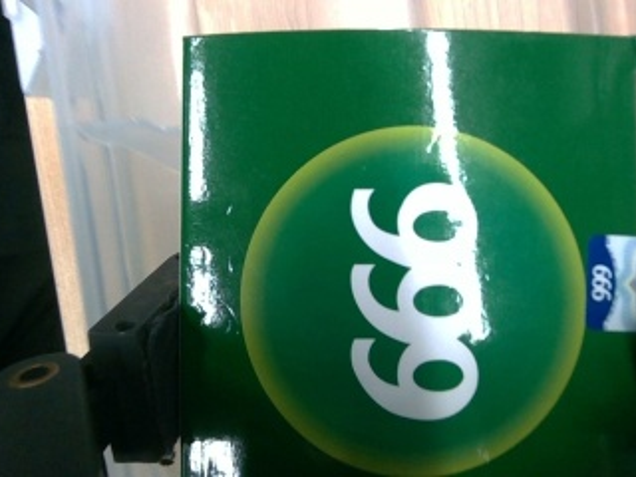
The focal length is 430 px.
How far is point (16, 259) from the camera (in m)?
0.208
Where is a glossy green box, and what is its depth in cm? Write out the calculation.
Position in the image: (412, 167)
Edges: (183, 253), (587, 253)
Size in pixels = 587 - 183 = 404 px
Physical size ≈ 6.7 cm
Distance = focal length · physical size / size in pixels = 430 · 6.7 / 404 = 7.1 cm
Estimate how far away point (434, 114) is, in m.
0.070
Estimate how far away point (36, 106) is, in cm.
17.8
